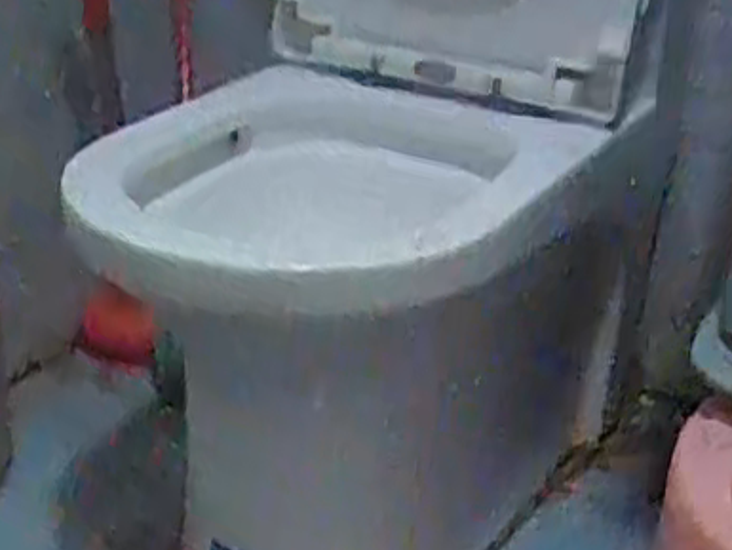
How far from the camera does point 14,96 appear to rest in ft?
3.817

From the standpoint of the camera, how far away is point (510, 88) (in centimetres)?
110.5

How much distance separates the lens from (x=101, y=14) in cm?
113.9

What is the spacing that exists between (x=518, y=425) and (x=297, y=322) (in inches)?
10.63

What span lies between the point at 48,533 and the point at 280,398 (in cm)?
35.6

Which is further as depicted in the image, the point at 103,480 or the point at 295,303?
the point at 103,480

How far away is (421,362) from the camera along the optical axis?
2.802 ft

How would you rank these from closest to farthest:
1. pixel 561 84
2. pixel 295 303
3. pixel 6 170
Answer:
pixel 295 303 < pixel 561 84 < pixel 6 170

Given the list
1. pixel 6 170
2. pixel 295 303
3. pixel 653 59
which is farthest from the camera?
pixel 6 170

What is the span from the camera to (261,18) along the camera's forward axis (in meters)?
1.159

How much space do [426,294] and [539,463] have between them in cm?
30.7

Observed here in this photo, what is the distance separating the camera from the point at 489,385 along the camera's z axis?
926 millimetres

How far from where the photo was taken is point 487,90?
1.043 metres

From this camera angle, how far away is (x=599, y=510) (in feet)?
3.468

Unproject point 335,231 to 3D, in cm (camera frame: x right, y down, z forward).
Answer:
(-3.1, -4.5, 119.6)

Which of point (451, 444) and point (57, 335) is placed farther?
point (57, 335)

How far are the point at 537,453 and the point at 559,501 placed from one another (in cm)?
9.6

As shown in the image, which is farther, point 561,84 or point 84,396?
point 84,396

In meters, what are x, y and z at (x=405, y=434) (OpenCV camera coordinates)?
(0.033, 0.131, 0.948)

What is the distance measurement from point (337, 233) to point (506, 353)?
1.114ft

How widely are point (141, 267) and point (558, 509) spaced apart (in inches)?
18.54

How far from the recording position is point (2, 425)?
1138mm

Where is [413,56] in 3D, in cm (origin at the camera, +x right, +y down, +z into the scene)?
(4.4, -20.1, 106.5)
